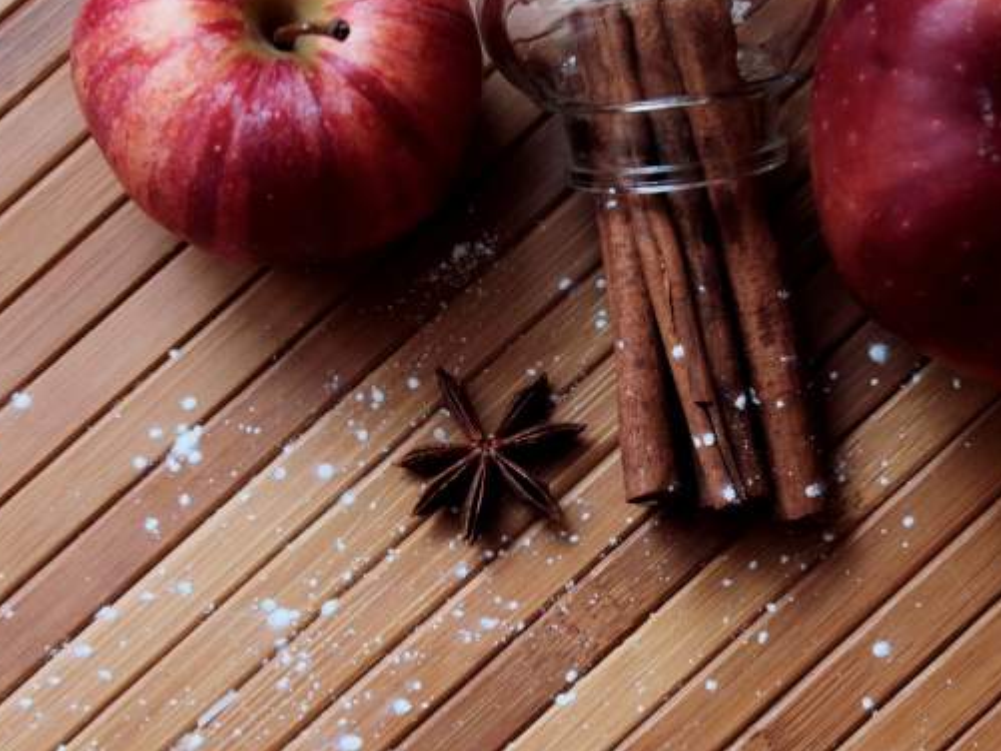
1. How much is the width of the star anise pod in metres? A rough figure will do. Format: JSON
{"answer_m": 0.03}
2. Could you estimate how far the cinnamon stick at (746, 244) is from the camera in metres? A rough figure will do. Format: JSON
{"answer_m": 0.37}
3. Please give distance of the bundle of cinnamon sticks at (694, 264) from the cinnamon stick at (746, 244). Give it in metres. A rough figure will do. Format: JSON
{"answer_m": 0.01}
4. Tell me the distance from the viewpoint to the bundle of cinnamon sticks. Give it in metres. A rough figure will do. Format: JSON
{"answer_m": 0.37}
